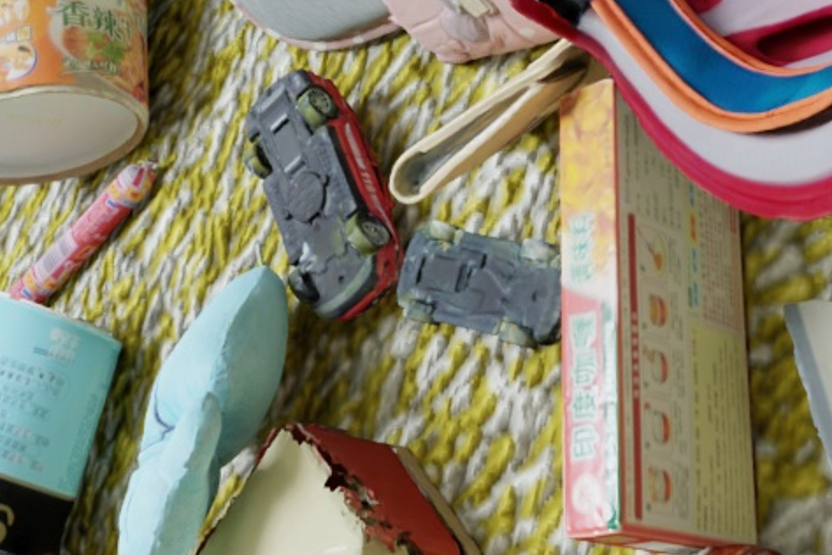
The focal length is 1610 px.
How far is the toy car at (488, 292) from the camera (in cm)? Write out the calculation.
Edges: (398, 278), (561, 309)
Actual span ~ 6.7 cm
Span in pixels = sqrt((561 - 398)**2 + (309 - 278)**2) = 166 px
Depth = focal length * actual span / span in pixels = 1610 * 6.7 / 166 = 65.0 cm
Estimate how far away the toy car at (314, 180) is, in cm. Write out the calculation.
Edges: (283, 76), (365, 311)
Actual span ~ 11.3 cm
Span in pixels = sqrt((365 - 283)**2 + (311 - 76)**2) = 249 px
Depth = focal length * actual span / span in pixels = 1610 * 11.3 / 249 = 73.1 cm
